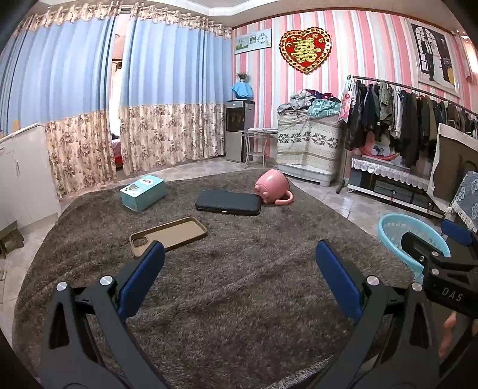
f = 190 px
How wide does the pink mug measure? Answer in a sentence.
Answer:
Measured across, the pink mug comes to 82 mm.
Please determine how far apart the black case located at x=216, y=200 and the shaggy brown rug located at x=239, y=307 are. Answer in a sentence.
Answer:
The direct distance between the black case located at x=216, y=200 and the shaggy brown rug located at x=239, y=307 works out to 286 mm.
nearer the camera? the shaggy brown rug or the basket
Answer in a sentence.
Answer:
Comparing the shaggy brown rug and the basket, the smaller distance from the camera belongs to the shaggy brown rug.
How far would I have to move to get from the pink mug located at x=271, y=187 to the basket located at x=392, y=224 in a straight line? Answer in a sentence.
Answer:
As the crow flies, the pink mug located at x=271, y=187 to the basket located at x=392, y=224 is 389 mm.
